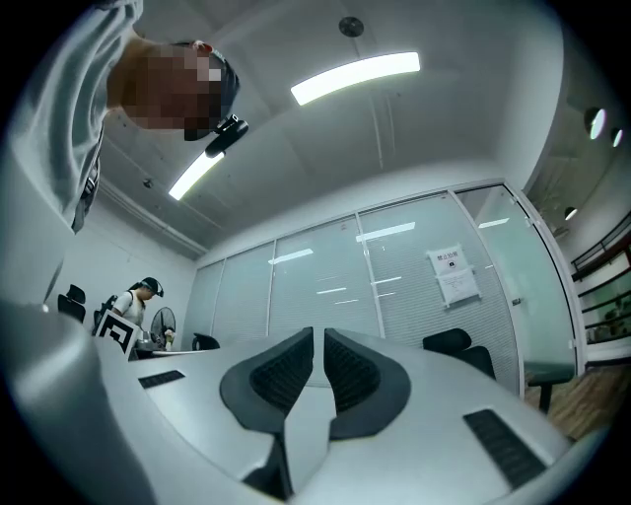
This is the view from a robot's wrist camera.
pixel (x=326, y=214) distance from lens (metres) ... 1.9
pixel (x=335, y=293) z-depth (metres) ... 1.4
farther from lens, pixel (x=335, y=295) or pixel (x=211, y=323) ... pixel (x=211, y=323)
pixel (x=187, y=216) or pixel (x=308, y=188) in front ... pixel (x=308, y=188)
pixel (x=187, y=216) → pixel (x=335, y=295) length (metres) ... 4.0
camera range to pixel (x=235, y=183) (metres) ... 2.7
